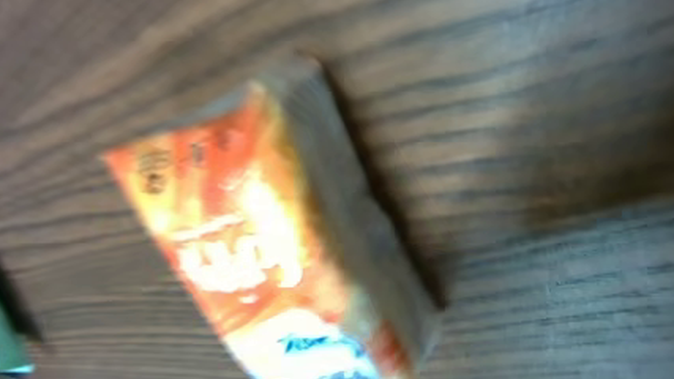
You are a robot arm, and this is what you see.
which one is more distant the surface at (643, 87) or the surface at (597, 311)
The surface at (597, 311).
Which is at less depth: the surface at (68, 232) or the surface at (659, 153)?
The surface at (659, 153).
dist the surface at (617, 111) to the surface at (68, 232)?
7.6 in.
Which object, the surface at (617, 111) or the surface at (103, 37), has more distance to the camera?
The surface at (103, 37).
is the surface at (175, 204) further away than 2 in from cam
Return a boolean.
True
